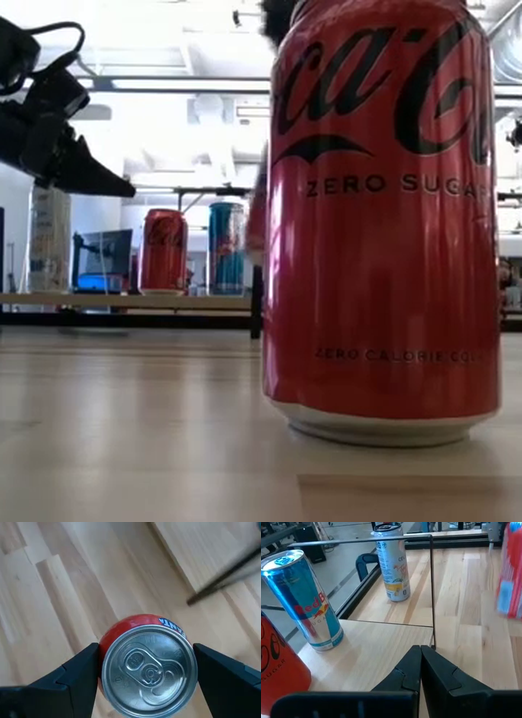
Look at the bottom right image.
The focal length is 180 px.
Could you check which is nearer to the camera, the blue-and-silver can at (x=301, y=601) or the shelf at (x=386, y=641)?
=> Pretty sure it's the blue-and-silver can.
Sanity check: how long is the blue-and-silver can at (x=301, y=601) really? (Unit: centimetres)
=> I'd put the blue-and-silver can at (x=301, y=601) at 14.1 cm.
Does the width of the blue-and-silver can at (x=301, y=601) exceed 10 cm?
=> No
